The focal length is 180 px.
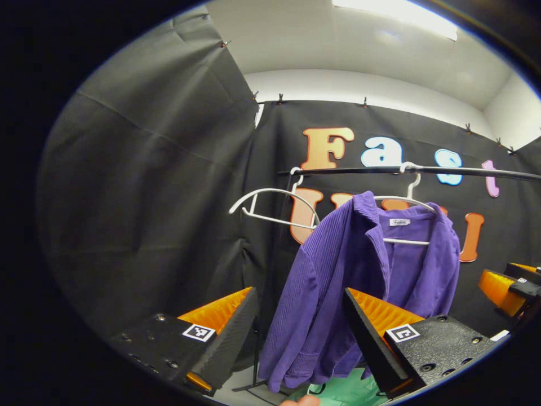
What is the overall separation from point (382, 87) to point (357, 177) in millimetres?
1386

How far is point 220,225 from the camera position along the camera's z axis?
81.1cm

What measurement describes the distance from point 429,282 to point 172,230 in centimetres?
73.8

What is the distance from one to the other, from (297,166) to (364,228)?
672mm

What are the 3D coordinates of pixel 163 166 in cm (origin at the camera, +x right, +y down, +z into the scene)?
(-35.2, -13.2, 49.7)

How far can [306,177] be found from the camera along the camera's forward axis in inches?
31.86

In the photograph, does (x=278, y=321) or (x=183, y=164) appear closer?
(x=278, y=321)

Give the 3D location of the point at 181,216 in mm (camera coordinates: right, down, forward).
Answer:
(-324, 54, 595)

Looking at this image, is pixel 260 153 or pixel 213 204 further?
pixel 260 153

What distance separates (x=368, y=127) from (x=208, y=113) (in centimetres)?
78.8

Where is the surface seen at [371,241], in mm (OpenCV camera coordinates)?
(124, 56, 195)

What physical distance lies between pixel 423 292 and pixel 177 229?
0.734 metres

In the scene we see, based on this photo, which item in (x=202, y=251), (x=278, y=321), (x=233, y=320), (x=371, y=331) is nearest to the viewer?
(x=371, y=331)

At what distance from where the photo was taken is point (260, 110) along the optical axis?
3.518 ft

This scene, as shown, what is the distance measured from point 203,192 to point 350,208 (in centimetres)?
59.1

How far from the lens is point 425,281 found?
0.228m

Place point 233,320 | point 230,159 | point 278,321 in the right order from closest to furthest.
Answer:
point 233,320 → point 278,321 → point 230,159

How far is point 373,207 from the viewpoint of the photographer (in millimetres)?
253

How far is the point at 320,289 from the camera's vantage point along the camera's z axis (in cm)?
25.9

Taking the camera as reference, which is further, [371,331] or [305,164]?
[305,164]

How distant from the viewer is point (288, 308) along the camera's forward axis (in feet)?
0.832

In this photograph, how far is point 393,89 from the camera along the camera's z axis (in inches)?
42.84

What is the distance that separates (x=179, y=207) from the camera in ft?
1.924
